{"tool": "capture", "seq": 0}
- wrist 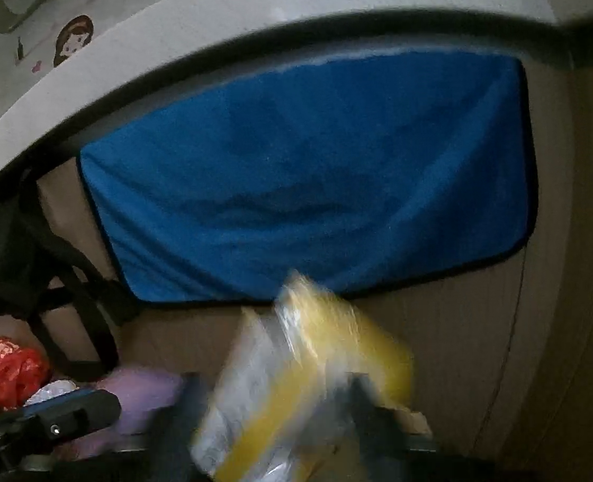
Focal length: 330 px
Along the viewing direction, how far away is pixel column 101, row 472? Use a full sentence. The camera sees pixel column 101, row 472 at a depth of 5.7 cm.
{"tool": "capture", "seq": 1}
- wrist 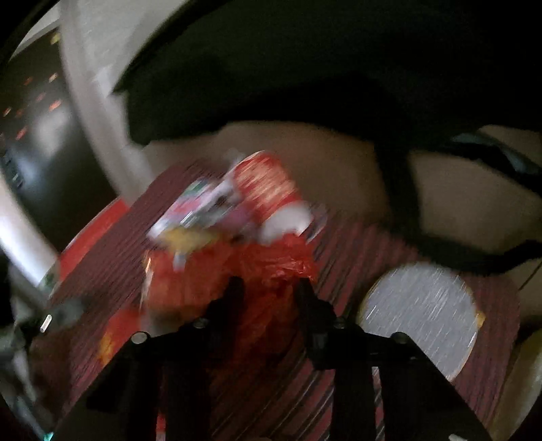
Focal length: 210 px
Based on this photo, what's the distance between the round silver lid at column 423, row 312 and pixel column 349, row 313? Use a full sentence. The distance of the round silver lid at column 423, row 312 from pixel column 349, row 313 is about 6.2 cm.
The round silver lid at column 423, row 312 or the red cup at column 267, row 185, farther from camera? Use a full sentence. Of the round silver lid at column 423, row 312 and the red cup at column 267, row 185, the one sitting further away is the red cup.
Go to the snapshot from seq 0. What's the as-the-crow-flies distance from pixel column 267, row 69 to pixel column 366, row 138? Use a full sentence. The distance of pixel column 267, row 69 from pixel column 366, row 138 is about 8.3 cm.
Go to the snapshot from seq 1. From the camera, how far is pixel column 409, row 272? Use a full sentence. Looking through the camera, pixel column 409, row 272 is about 14.3 cm away.
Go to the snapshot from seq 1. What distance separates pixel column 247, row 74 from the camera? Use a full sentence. Pixel column 247, row 74 sits 16.2 cm from the camera.
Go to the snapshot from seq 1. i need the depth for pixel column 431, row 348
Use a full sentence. The distance between the lens and pixel column 431, row 348 is 9.9 cm.
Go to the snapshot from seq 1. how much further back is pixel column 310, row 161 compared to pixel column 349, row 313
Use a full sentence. The camera's distance to pixel column 310, row 161 is greater than its distance to pixel column 349, row 313 by 7.7 cm.
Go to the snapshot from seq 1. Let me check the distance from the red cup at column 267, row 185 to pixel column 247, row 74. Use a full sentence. Pixel column 247, row 74 lies at a distance from the red cup at column 267, row 185 of about 11.6 cm.
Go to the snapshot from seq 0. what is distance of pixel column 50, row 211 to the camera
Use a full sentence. Pixel column 50, row 211 sits 27.3 cm from the camera.
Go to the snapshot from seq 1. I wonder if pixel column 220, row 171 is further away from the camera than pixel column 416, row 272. Yes
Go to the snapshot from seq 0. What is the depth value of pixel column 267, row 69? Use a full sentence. The depth of pixel column 267, row 69 is 20.5 cm.
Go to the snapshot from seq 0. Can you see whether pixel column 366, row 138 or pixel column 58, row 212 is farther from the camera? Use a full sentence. Depth comparison of pixel column 366, row 138 and pixel column 58, row 212: the farther is pixel column 58, row 212.
